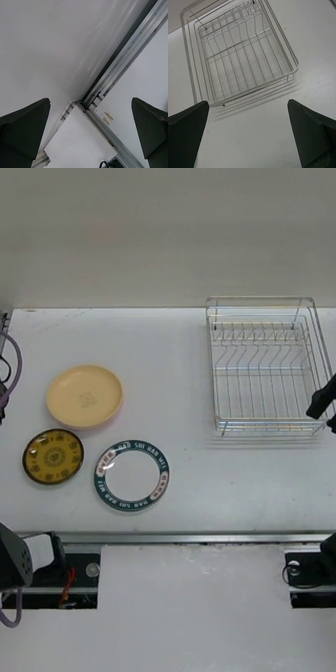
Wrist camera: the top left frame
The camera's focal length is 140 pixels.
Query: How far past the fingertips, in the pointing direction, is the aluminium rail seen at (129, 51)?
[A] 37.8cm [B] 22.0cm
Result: [B] 22.0cm
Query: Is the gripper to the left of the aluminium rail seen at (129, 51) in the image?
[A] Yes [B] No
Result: [A] Yes
